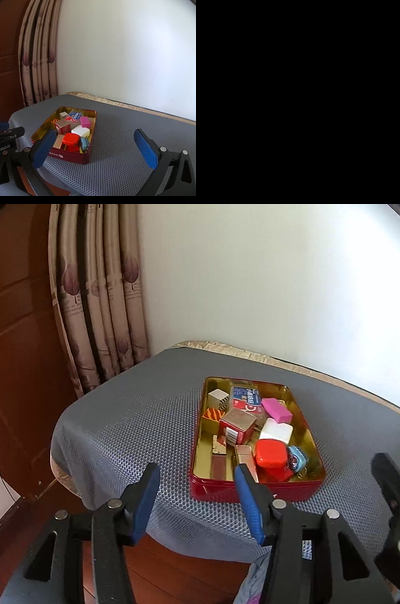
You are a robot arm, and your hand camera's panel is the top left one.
Give me the range from the camera to the white wall near (125, 52). Answer in a sentence. -> The image puts the white wall near (125, 52) at a depth of 549 millimetres.
In the actual world, the spot at pixel (93, 69) is how far from the tin near (71, 155)? Answer in a sentence. -> From the spot at pixel (93, 69) to the tin near (71, 155) it is 621 millimetres.
If you measured straight from the spot at pixel (32, 129) to the white wall near (125, 52) with a ruler, what would you get? Answer in a sentence. -> The Euclidean distance from the spot at pixel (32, 129) to the white wall near (125, 52) measures 671 millimetres.
Depth reading at the tin near (71, 155)? Answer in a sentence. -> From the lens, the tin near (71, 155) is about 182 millimetres away.
I want to know how far the spot at pixel (93, 69) is from the camera. Answer in a sentence. -> Relative to the camera, the spot at pixel (93, 69) sits at a depth of 695 millimetres.
By how much does the camera's distance to the spot at pixel (138, 34) exceed its distance to the spot at pixel (32, 129)? Answer in a sentence. -> The spot at pixel (138, 34) is more remote from the camera than the spot at pixel (32, 129) by 172 millimetres.
